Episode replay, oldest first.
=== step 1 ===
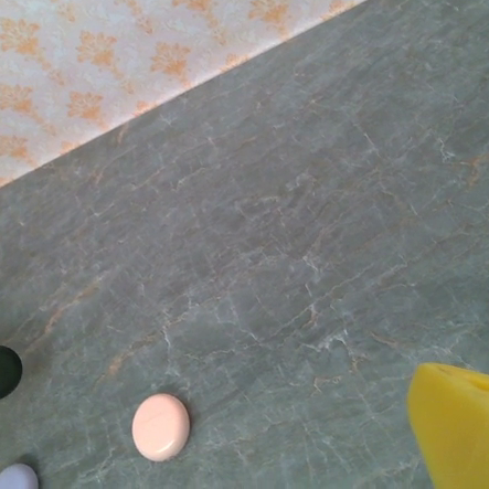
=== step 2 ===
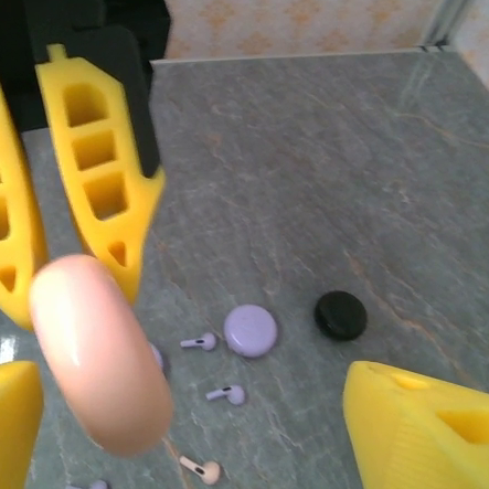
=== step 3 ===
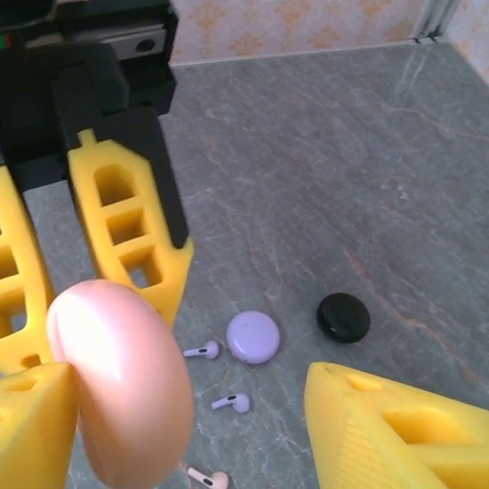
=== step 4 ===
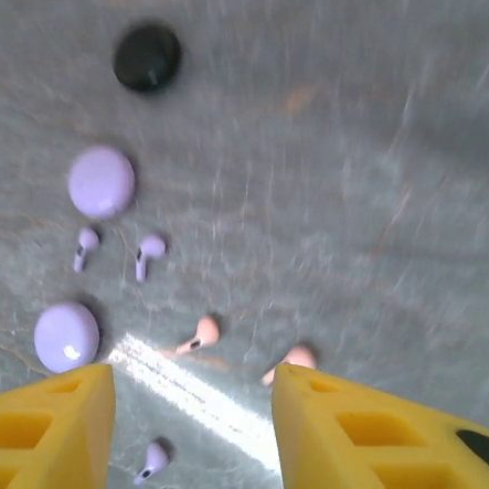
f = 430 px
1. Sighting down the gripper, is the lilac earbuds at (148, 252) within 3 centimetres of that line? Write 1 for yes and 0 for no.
0
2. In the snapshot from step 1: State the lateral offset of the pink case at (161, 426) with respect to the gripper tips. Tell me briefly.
Looks like 2.4 centimetres to the left.
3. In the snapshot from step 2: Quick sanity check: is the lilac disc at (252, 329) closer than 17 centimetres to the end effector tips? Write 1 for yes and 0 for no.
0
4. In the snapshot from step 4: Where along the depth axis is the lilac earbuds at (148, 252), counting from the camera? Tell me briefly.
Roughly 28.0 centimetres.
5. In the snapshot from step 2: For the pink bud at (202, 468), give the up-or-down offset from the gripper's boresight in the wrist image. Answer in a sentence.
Jog 25.1 centimetres down.
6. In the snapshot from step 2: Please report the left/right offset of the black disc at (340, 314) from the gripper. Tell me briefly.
Should be 14.0 centimetres to the right.
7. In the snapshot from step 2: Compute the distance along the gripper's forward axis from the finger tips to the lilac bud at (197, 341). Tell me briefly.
24.1 centimetres or so.
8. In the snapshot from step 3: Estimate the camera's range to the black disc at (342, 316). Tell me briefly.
40.3 centimetres, roughly.
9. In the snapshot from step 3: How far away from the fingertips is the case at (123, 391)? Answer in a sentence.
The case at (123, 391) is 1.8 centimetres away.
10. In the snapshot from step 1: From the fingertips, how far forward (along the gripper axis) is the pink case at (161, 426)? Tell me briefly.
Something like 16.3 centimetres.
